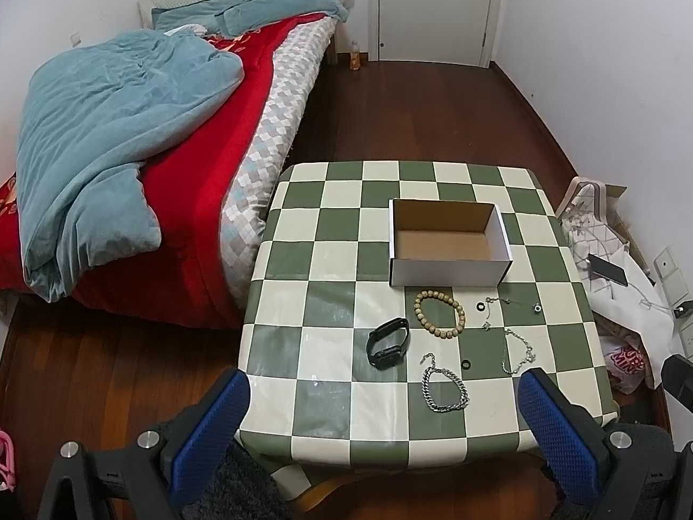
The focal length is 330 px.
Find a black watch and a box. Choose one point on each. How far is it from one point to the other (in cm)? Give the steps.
Black watch: pixel (389, 356), depth ~ 41.7 cm
Box: pixel (439, 243), depth ~ 54.1 cm
Gap in the image plane ~ 18.1 cm
Depth gap = 54.1 - 41.7 = 12.4 cm
Straight-line distance = sqrt(gap in the image plane**2 + depth gap**2) = sqrt(18.1**2 + 12.4**2) = 21.9 cm
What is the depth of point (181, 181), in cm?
55.5
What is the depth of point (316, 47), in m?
1.158
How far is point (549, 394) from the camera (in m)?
0.087
